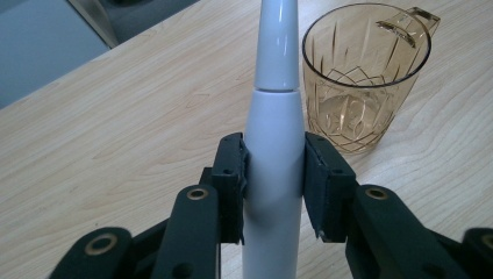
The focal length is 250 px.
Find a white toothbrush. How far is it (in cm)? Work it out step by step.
Pixel: (274, 116)
Edge pixels: (244, 139), (304, 139)
Apparent size = 304 - 244 = 60 px
Real size ≈ 2.2 cm
Distance from the camera = focal length * real size / apparent size = 250 * 2.2 / 60 = 9.2 cm
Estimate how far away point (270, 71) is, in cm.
8.5
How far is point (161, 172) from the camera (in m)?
0.267
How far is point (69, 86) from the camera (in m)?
0.372
